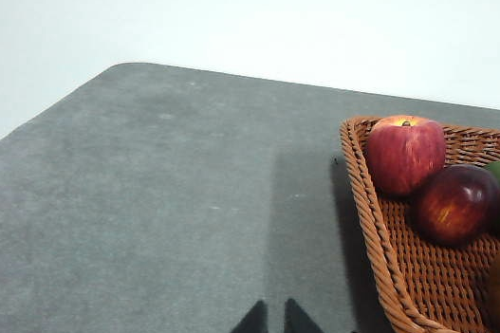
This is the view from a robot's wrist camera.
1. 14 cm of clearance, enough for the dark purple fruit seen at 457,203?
Yep.
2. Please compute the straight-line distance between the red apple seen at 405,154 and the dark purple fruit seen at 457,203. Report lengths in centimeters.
In the real scene, the red apple seen at 405,154 and the dark purple fruit seen at 457,203 are separated by 6.6 cm, point to point.
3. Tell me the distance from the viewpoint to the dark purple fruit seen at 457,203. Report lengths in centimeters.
The dark purple fruit seen at 457,203 has a depth from the camera of 31.7 cm.
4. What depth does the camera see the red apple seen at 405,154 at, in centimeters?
Along the camera's viewing axis, the red apple seen at 405,154 is 36.1 cm out.
